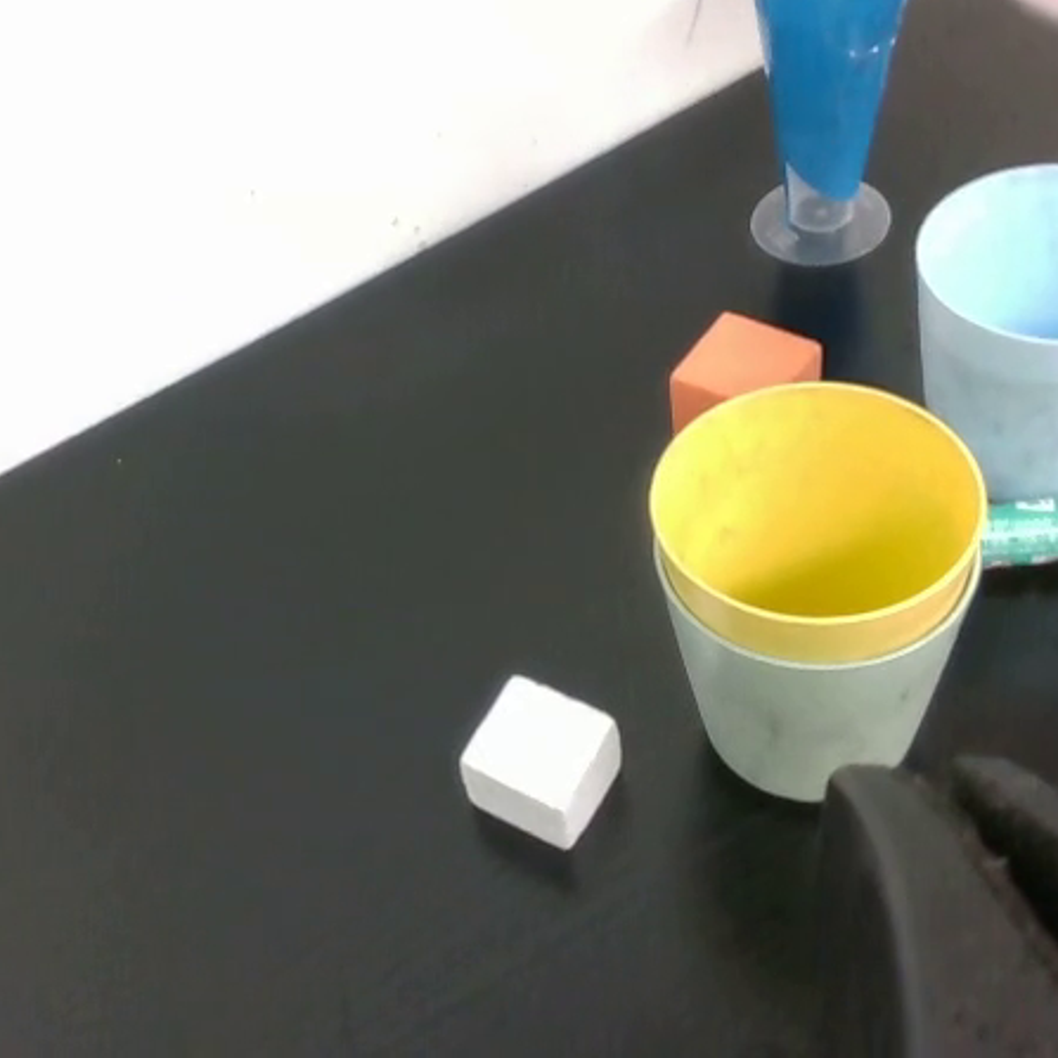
The white cube width? Round it. Tell me briefly.
Something like 4 centimeters.
How far is the white cube from me, looking through this camera? Round it. Tell me briefly.
Its depth is about 42 centimeters.
